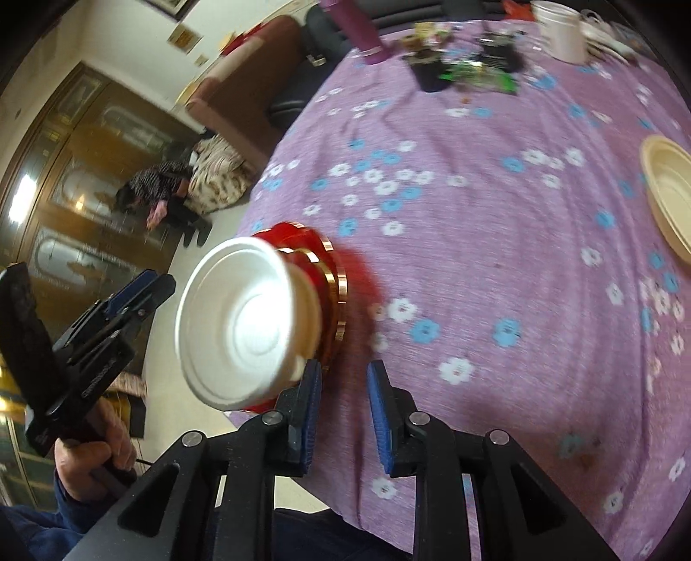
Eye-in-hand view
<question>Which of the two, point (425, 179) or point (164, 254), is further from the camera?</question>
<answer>Point (164, 254)</answer>
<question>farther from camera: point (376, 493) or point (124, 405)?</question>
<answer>Point (124, 405)</answer>
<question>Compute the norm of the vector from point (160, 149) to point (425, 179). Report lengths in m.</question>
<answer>Roughly 3.36 m</answer>
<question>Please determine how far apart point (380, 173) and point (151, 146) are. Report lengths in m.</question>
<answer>Roughly 3.28 m</answer>
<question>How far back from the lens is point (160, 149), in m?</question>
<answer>Roughly 2.21 m</answer>
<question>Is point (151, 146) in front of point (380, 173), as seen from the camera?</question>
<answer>Nope</answer>
